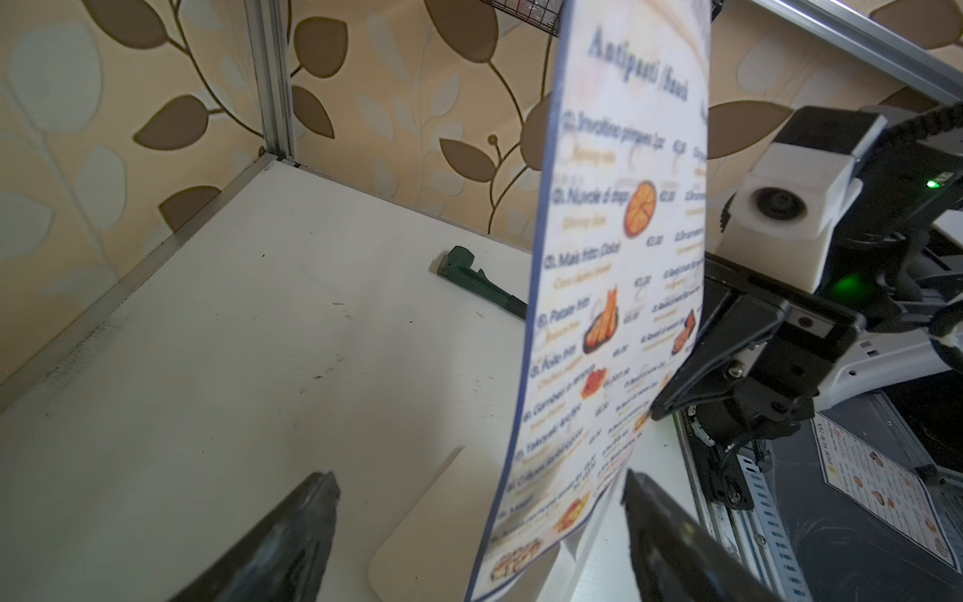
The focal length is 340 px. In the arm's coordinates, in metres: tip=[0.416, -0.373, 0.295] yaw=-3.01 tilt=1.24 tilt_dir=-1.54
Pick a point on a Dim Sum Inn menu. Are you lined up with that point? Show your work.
Dim Sum Inn menu: pixel (617, 260)
Where the gripper would land, going straight down: (480, 489)
Error right in the image ~ 0.021 m
Error up in the image ~ 0.037 m
Image right, in the arm's axes = (cos(yaw), sin(yaw)) = (cos(-3.01), sin(-3.01)) = (-0.991, -0.131)
Image up, in the arm's axes = (-sin(yaw), cos(yaw)) = (0.131, -0.991)
Move = error right * image right + error up * image up = 0.021 * (-0.991, -0.131) + 0.037 * (0.131, -0.991) = (-0.016, -0.039) m
Target = tip + move = (0.416, -0.373) + (-0.016, -0.039) = (0.400, -0.412) m
Length of the move = sqrt((-0.016)**2 + (-0.039)**2) = 0.042 m
Lined up (within 0.02 m)? 0.042 >= 0.02, so no
